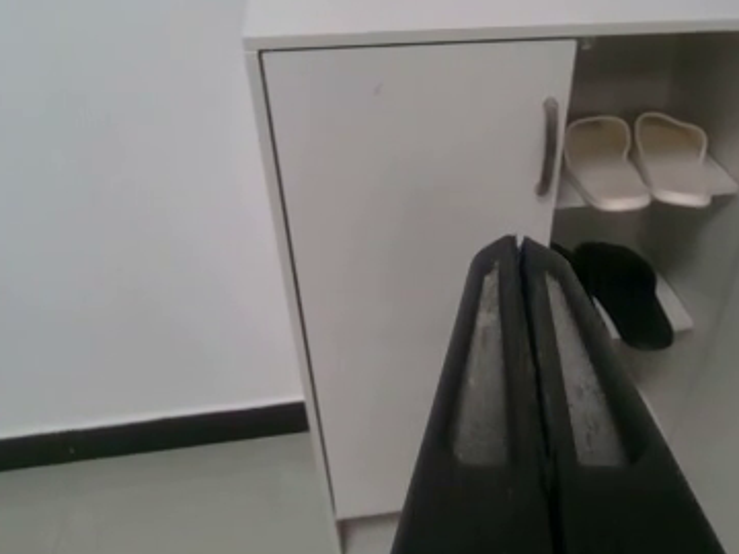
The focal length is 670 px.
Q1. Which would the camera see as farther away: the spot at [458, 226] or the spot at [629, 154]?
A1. the spot at [629, 154]

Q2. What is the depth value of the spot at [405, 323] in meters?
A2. approximately 0.617 m

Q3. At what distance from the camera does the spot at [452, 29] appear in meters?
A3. approximately 0.451 m

